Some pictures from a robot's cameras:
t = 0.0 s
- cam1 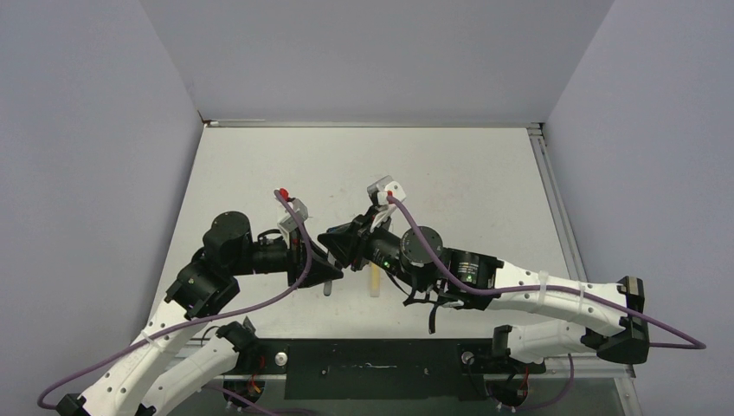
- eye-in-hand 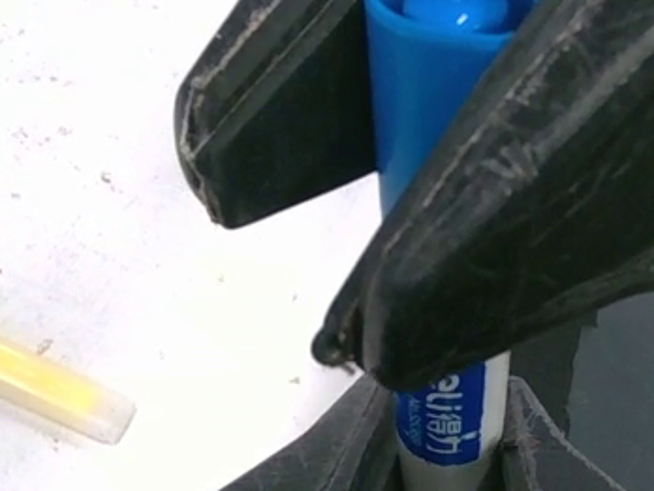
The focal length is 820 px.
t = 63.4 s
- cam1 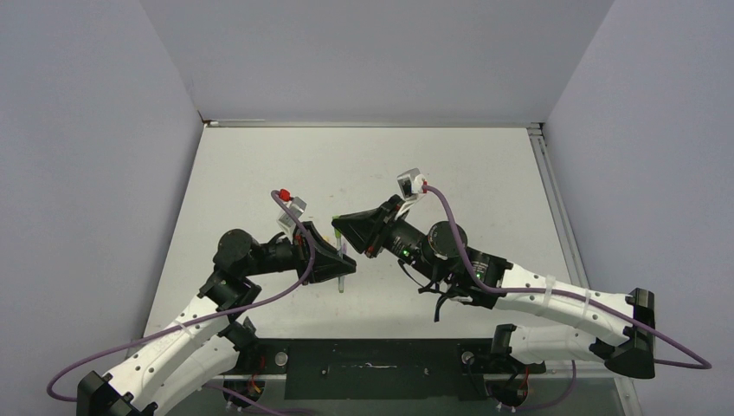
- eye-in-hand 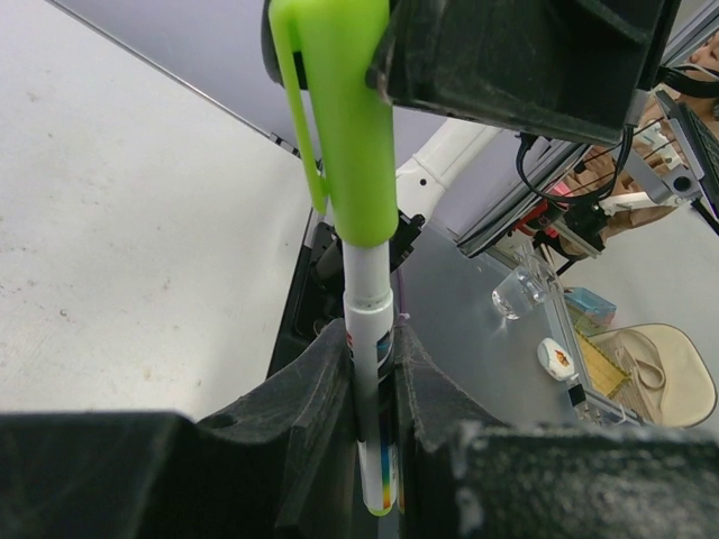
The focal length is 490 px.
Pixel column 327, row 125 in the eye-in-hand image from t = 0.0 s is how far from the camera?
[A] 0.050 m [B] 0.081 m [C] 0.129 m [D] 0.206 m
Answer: [B] 0.081 m
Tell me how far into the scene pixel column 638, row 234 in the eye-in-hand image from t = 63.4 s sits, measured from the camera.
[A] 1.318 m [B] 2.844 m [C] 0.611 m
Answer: [B] 2.844 m
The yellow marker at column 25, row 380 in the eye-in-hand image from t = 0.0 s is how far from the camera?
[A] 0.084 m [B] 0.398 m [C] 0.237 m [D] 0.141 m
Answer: [B] 0.398 m
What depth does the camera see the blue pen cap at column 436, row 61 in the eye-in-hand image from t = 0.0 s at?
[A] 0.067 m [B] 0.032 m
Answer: [A] 0.067 m
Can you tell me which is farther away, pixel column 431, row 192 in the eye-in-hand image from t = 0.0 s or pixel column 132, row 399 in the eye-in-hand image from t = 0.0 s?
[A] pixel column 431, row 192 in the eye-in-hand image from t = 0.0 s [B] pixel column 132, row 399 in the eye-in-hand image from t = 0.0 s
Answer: [B] pixel column 132, row 399 in the eye-in-hand image from t = 0.0 s
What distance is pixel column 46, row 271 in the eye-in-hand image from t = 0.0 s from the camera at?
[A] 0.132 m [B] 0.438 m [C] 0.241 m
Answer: [B] 0.438 m
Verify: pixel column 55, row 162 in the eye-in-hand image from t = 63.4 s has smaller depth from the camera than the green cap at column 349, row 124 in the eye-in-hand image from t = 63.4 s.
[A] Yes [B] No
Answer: [B] No
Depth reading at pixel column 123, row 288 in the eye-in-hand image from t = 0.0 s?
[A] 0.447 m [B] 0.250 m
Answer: [A] 0.447 m
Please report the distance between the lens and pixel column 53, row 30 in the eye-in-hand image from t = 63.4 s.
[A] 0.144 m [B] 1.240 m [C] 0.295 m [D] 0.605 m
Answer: [D] 0.605 m
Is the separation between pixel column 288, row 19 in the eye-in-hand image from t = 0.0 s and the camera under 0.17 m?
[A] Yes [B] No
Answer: [A] Yes
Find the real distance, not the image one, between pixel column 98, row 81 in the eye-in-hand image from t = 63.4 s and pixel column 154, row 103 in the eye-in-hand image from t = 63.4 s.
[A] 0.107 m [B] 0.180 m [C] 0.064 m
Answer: [C] 0.064 m
